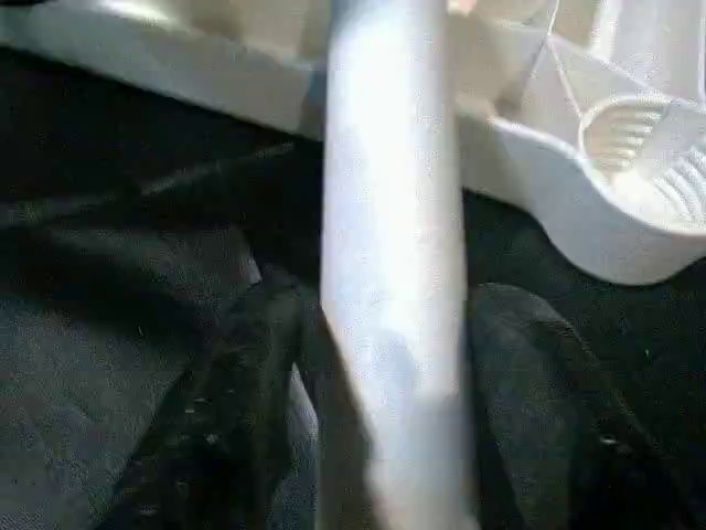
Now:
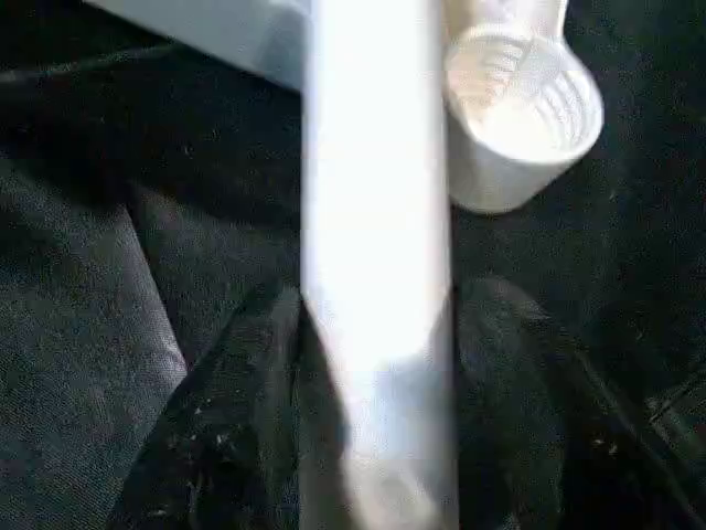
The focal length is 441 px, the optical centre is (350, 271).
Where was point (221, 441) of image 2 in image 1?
on the gripper
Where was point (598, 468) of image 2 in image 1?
on the gripper
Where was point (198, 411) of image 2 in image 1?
on the gripper
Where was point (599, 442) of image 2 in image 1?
on the gripper
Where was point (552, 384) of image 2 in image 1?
on the gripper
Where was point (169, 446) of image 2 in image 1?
on the gripper
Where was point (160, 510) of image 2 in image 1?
on the gripper
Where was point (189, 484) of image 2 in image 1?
on the gripper
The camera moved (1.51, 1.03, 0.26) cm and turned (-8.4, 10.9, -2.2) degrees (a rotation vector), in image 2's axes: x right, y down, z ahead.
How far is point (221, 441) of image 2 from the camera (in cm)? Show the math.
Same point in image 1: it moves with the camera, so can't triangulate
Depth ≈ 5.9 cm
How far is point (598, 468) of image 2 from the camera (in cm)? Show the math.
Same point in image 1: it moves with the camera, so can't triangulate
Depth ≈ 6.0 cm
